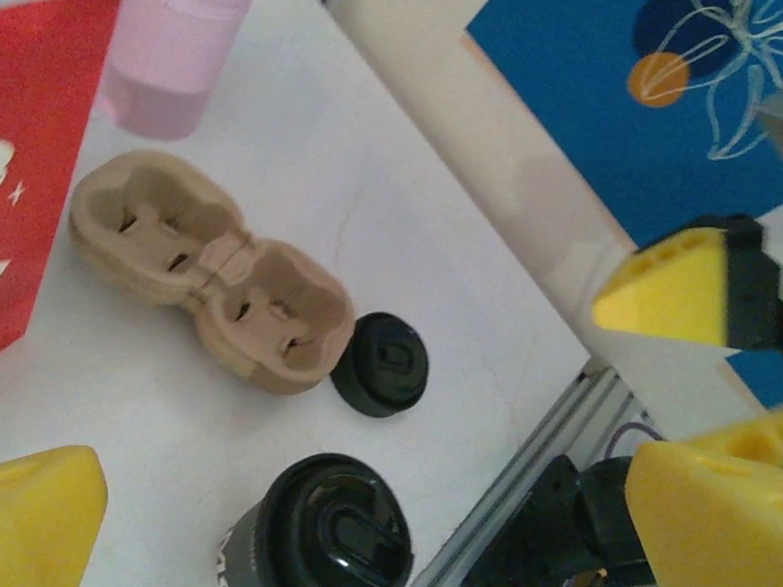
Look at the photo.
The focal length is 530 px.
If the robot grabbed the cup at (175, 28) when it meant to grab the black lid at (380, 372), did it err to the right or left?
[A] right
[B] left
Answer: [B]
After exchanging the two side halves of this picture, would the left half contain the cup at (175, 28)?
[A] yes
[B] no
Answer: [B]
